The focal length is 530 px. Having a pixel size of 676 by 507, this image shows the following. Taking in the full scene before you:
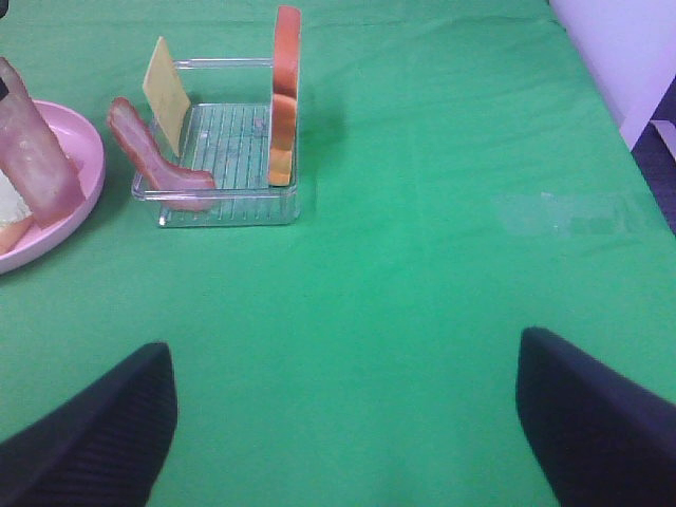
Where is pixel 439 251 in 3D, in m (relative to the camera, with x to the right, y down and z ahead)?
(0.084, 0.014, 0.437)

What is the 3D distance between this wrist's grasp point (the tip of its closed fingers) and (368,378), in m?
0.26

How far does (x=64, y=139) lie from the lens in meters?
0.51

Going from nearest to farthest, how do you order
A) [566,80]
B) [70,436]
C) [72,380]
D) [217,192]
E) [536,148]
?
[70,436], [72,380], [217,192], [536,148], [566,80]

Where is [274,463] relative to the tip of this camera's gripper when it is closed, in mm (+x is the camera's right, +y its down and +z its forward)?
(-40, 111, 210)

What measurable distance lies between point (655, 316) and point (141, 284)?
393 mm

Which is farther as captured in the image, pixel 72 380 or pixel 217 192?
pixel 217 192

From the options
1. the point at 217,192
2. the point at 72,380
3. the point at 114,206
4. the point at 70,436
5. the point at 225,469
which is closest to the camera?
the point at 70,436

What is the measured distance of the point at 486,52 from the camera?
0.62 meters

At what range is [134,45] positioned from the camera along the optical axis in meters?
0.62

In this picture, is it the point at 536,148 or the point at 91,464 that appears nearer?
the point at 91,464

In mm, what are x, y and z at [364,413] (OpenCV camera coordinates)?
(18, 118, 350)

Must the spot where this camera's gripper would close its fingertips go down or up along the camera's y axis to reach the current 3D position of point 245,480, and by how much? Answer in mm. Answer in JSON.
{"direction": "down", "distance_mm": 118}

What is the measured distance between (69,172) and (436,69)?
0.39 metres

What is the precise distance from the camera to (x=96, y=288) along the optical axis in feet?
1.34

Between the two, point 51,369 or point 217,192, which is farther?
point 217,192

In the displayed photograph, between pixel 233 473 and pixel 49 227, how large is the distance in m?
0.26

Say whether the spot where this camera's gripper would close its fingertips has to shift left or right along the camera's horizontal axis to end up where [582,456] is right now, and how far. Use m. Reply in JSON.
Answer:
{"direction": "right", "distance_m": 0.043}

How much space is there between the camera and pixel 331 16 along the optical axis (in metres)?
0.67

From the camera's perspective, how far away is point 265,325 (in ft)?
1.28

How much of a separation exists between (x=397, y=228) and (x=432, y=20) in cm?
34.3

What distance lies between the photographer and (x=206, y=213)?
0.45 meters

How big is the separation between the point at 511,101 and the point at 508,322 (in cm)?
27.3

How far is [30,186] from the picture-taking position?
41.2cm

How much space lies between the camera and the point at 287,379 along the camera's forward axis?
365 mm

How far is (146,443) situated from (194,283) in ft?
1.05

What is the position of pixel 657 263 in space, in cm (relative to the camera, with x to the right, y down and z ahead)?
(25.9, 2.3, 43.3)
